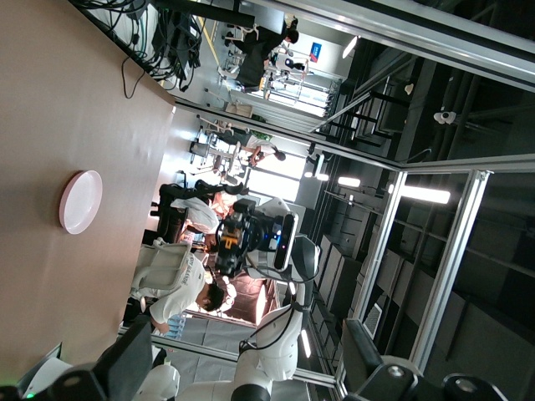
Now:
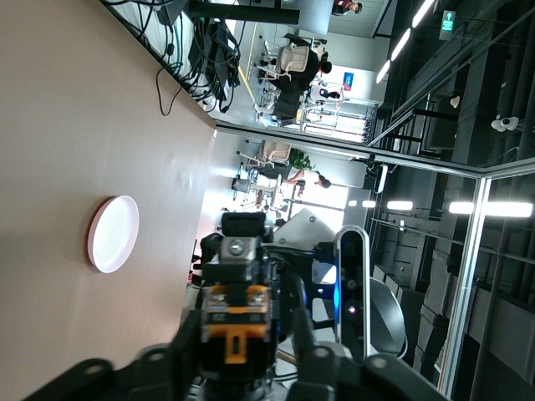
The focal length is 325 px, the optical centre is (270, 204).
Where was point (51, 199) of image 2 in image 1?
[33, 175]
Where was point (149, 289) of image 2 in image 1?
[107, 248]
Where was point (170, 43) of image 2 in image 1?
[136, 34]
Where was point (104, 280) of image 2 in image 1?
[71, 239]
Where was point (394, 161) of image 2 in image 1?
[333, 151]
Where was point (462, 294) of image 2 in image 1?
[374, 265]
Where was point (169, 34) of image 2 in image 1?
[135, 26]
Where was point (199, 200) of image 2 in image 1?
[156, 170]
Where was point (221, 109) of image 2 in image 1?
[181, 88]
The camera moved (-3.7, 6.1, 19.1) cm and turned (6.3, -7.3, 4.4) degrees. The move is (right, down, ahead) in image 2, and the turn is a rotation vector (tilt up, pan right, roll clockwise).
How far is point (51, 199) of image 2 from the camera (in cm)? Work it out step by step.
In image 1: (33, 175)
Lens distortion: small
Without the rotation = (33, 175) rotated by (-6.3, 7.3, -4.4) degrees = (91, 227)
Disparity in x = 91 - 51 = 40 px
Pixels from centre = 91 - 270 = -179 px
Depth = (focal length × move right - pixels from centre × move ahead) / disparity = (325 × (-3.7) - (-179) × 19.1) / 40 = (-1202.5 - (-3418.9)) / 40 = 2216.4 / 40 = 55.4 cm
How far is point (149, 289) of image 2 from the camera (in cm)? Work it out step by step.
In image 1: (107, 248)
Lens distortion: small
Without the rotation = (107, 248) rotated by (-6.3, 7.3, -4.4) degrees = (158, 292)
Disparity in x = 158 - 149 = 9 px, too small to triangulate
Depth by eye ≈ 104.4 cm
